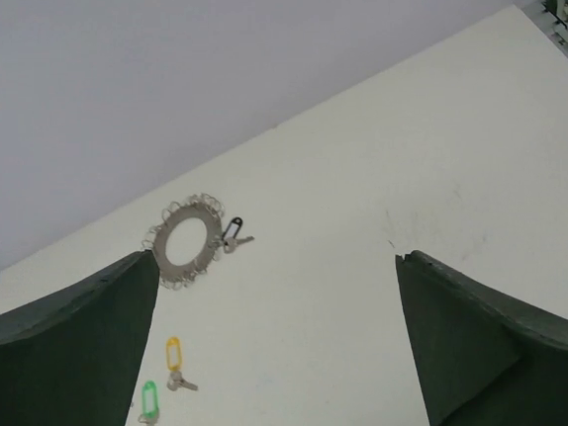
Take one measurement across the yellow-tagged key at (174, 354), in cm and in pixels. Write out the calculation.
Physical size ≈ 4.5 cm
Edges: (174, 337), (174, 370)
Size in the image = 370 - 337 = 33 px
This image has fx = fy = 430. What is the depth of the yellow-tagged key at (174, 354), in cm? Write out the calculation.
Depth = focal length · physical size / size in the image = 430 · 4.5 / 33 = 58.6 cm
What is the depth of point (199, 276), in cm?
66.1
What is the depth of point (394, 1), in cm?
58.5
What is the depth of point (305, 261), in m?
0.583
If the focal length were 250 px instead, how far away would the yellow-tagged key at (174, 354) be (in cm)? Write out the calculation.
Depth = focal length · physical size / size in the image = 250 · 4.5 / 33 = 34.1 cm
